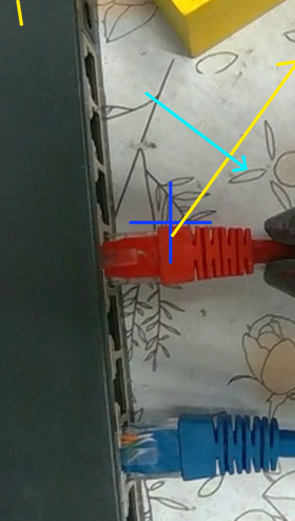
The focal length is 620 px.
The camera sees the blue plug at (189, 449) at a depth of 135 millimetres.
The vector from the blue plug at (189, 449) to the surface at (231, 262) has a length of 41 millimetres.
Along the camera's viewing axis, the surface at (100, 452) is 130 millimetres out.
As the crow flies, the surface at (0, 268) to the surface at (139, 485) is 62 millimetres.
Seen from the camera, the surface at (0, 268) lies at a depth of 134 millimetres.
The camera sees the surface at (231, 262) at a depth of 137 millimetres.
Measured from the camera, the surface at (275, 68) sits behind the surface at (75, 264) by 21 millimetres.
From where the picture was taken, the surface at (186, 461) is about 134 millimetres away.
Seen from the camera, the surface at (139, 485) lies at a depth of 150 millimetres.
